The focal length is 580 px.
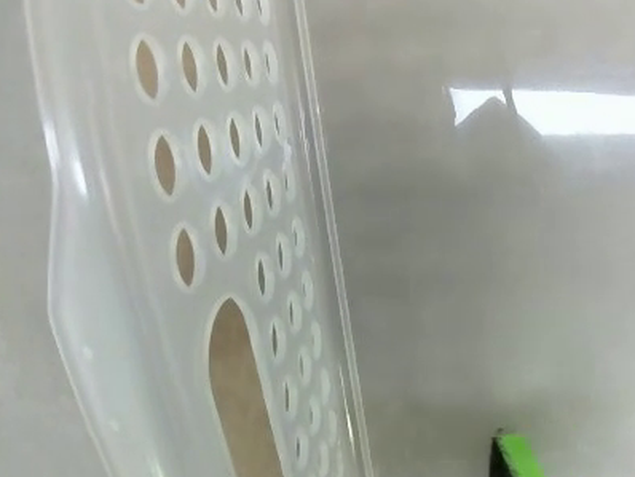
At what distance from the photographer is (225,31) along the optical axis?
0.295 feet

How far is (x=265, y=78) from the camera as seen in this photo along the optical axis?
0.354ft

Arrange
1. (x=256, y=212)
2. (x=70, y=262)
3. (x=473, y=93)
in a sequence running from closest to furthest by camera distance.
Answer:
(x=70, y=262) < (x=256, y=212) < (x=473, y=93)

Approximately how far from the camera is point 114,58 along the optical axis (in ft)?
0.20

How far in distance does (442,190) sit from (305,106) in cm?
3.6

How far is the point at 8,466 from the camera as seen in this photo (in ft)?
3.98

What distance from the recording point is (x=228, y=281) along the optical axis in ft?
0.28

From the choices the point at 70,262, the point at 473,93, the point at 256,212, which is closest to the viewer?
the point at 70,262

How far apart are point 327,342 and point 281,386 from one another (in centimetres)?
3.2

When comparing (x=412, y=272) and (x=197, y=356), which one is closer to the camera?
(x=197, y=356)

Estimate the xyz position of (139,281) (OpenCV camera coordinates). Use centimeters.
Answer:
(-2.0, 0.5, 6.4)

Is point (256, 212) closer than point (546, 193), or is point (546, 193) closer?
point (256, 212)

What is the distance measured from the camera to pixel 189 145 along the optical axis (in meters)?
0.07

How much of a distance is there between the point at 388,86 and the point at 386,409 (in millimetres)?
81

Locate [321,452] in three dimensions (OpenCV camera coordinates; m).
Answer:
(0.000, 0.048, 0.125)

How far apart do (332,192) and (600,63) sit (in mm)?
67

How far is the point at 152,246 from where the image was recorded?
6.6cm

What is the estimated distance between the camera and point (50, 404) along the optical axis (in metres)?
1.13

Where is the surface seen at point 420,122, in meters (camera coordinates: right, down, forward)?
(0.022, -0.026, 0.123)

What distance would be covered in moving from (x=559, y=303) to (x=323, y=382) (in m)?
0.06

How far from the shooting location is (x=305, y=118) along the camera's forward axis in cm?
12.6
